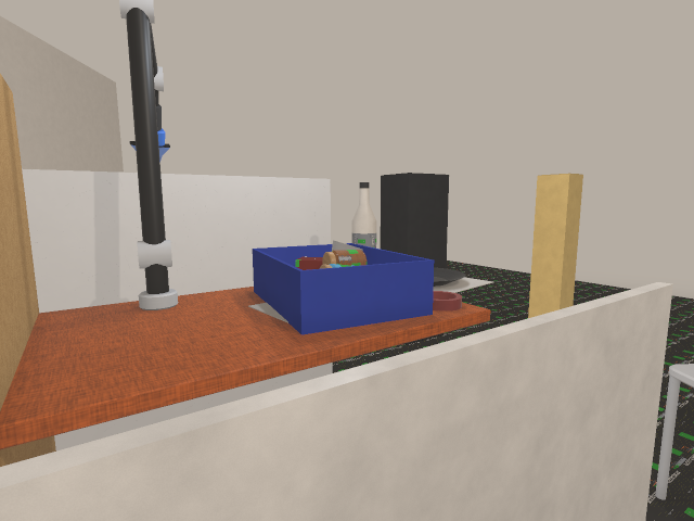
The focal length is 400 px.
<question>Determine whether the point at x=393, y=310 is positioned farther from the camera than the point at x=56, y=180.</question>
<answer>no</answer>
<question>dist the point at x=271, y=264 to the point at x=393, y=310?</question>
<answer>about 29.4 cm</answer>
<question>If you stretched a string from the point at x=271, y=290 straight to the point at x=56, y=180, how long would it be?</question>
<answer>about 63.5 cm</answer>
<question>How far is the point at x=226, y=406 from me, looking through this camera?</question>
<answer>about 25.6 cm</answer>
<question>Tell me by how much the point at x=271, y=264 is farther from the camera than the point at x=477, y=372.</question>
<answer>about 52.6 cm</answer>
